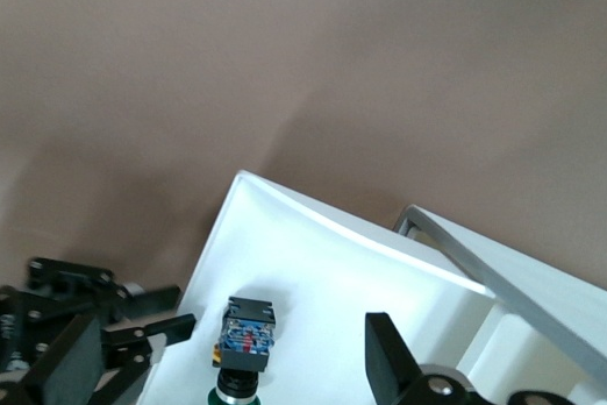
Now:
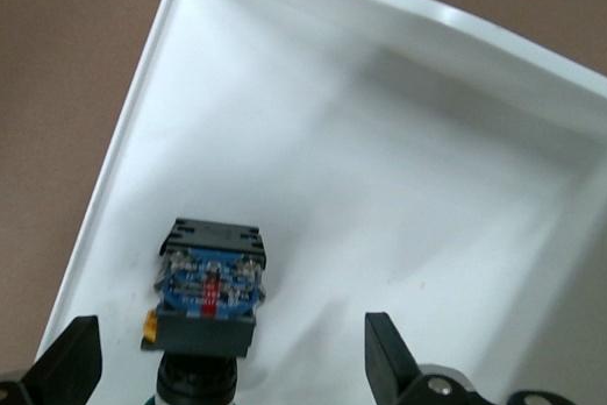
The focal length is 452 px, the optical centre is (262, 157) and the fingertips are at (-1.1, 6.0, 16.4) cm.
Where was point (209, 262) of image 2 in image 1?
[248, 326]
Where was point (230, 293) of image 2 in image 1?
[257, 341]
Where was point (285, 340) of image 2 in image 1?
[283, 364]
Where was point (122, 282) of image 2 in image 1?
[199, 328]
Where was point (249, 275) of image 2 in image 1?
[267, 332]
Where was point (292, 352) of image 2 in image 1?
[286, 370]
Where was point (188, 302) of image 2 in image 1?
[237, 344]
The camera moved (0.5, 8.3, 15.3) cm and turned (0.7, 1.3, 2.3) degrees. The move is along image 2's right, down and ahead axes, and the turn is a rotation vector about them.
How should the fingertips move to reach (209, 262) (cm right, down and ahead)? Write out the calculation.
In image 1: (248, 326)
Lens distortion: small
With the camera's turn undone = (248, 326) rotated by (-0.7, -1.3, -2.3) degrees = (245, 333)
Disparity in y = 333 - 262 = 71 px
Pixels from centre = 333 - 157 = 176 px
Depth = (focal length × move down - pixels from centre × move ahead) / disparity = (452 × 8.3 - 176 × 15.3) / 71 = (3751.6 - 2692.8) / 71 = 1058.8 / 71 = 14.9 cm
Right of the camera = (x - centre x) × depth / focal length = (209 - 262) × 14.9 / 452 = -1.7 cm
Down from the camera = (y - centre y) × depth / focal length = (262 - 157) × 14.9 / 452 = 3.5 cm
Offset = (right, down, depth) - fingertips = (-1.7, 3.5, 14.9) - (-1.1, 6.0, 16.4) = (-0.6, -2.5, -1.5) cm
Between the fingers? no
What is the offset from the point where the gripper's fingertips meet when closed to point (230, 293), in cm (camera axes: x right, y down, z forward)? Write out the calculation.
In image 1: (257, 341)
Lens distortion: small
With the camera's turn undone = (257, 341) rotated by (-0.7, -1.3, -2.3) degrees = (254, 348)
Disparity in y = 348 - 293 = 55 px
Pixels from centre = 348 - 157 = 191 px
Depth = (focal length × move down - pixels from centre × move ahead) / disparity = (452 × 8.3 - 191 × 15.3) / 55 = (3751.6 - 2922.3) / 55 = 829.3 / 55 = 15.1 cm
Right of the camera = (x - centre x) × depth / focal length = (230 - 262) × 15.1 / 452 = -1.1 cm
Down from the camera = (y - centre y) × depth / focal length = (293 - 157) × 15.1 / 452 = 4.5 cm
Offset = (right, down, depth) - fingertips = (-1.1, 4.5, 15.1) - (-1.1, 6.0, 16.4) = (0.0, -1.5, -1.3) cm
Between the fingers? maybe
